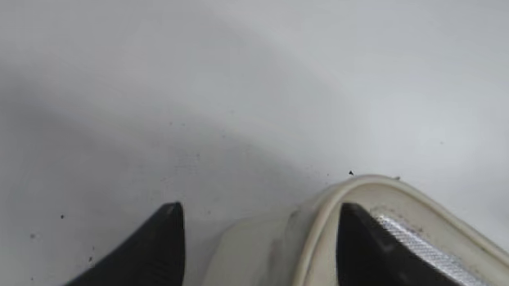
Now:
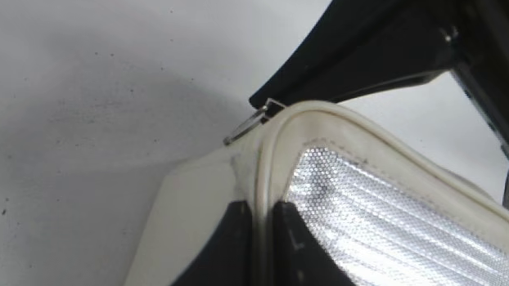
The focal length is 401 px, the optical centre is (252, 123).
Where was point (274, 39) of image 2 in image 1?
[320, 110]
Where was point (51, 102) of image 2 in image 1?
[130, 164]
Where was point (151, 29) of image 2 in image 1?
[214, 103]
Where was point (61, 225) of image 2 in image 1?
hidden
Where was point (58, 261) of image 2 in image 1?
out of view
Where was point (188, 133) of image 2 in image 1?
[242, 193]
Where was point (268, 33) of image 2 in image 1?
[315, 105]
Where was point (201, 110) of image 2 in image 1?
[254, 173]
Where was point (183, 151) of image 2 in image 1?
[237, 210]
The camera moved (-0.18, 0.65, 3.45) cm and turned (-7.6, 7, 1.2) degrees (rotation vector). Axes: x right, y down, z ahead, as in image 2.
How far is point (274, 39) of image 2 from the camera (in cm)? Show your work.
In image 1: (320, 110)
Lens distortion: small
With the camera's turn undone = (320, 110) rotated by (7.6, -7, -1.2) degrees = (270, 56)
Disparity in y = 56 - 39 = 17 px
Pixels from centre = 56 - 123 = -67 px
Depth = (focal length * move down - pixels from centre * move ahead) / disparity = (401 * 0.65 - (-67) * 3.45) / 17 = (260.65 - (-231.15)) / 17 = 491.8 / 17 = 28.9 cm
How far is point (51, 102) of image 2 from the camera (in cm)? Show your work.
In image 1: (130, 164)
Lens distortion: small
With the camera's turn undone = (130, 164) rotated by (7.6, -7, -1.2) degrees = (75, 114)
Disparity in x = 75 - 51 = 24 px
Pixels from centre = 75 - 252 = -177 px
Depth = (focal length * move right - pixels from centre * move ahead) / disparity = (401 * (-0.18) - (-177) * 3.45) / 24 = (-72.18 - (-610.65)) / 24 = 538.47 / 24 = 22.4 cm
